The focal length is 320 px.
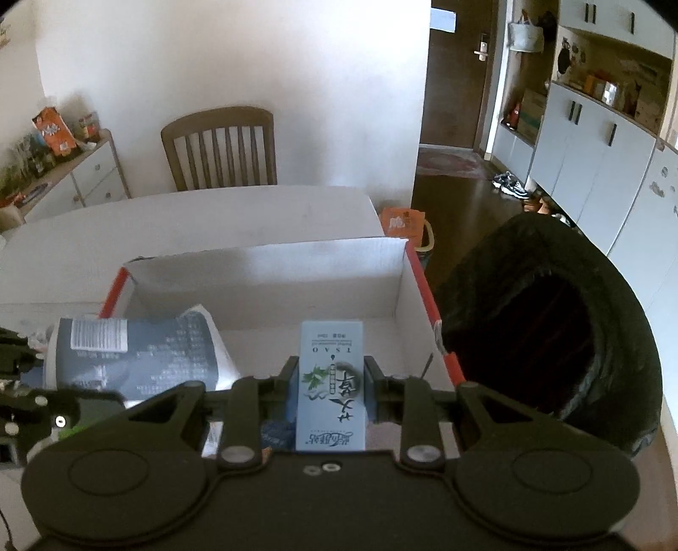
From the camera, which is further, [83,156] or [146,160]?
[146,160]

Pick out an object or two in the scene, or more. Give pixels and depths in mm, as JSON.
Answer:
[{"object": "wooden chair", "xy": [220, 146], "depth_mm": 1091}, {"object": "light blue carton", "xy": [332, 382], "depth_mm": 129}, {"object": "black bin bag", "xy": [551, 339], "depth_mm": 438}, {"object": "white table", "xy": [191, 216], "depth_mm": 504}]

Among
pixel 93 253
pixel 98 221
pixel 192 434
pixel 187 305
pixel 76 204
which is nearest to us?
pixel 192 434

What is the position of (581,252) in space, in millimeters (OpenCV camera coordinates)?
(397, -59, 387)

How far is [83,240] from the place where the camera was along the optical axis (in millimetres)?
478

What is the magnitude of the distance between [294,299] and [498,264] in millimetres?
404

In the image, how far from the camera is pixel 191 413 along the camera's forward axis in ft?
0.237

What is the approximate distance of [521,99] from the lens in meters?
1.895

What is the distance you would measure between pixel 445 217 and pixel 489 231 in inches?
11.75

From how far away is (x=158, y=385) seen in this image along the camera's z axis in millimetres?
134

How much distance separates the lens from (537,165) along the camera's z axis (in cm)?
185.1

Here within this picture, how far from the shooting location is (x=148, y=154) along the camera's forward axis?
3.540ft

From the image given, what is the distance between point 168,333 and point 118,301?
0.151 meters

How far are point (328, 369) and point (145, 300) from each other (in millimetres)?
252

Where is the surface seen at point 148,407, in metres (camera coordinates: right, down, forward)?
(-0.051, 0.032, 0.072)

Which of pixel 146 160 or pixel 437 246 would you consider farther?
pixel 437 246

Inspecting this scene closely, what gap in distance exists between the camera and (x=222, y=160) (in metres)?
1.129

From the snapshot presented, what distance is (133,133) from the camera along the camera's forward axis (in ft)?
3.276
